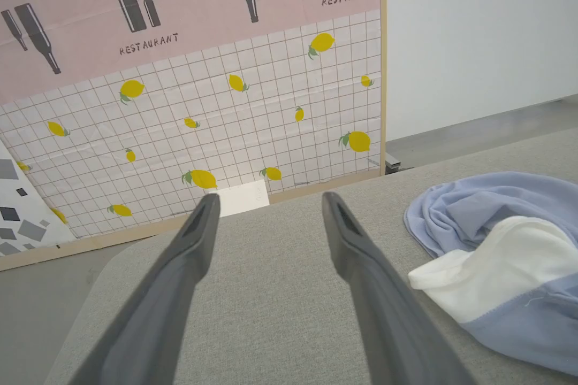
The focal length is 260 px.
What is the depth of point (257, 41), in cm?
75.8
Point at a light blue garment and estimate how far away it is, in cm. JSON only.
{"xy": [545, 330], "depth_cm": 18.8}
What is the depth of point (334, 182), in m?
1.03
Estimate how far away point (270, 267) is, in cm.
34.4
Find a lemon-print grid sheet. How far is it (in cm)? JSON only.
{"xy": [205, 134], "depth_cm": 87.7}
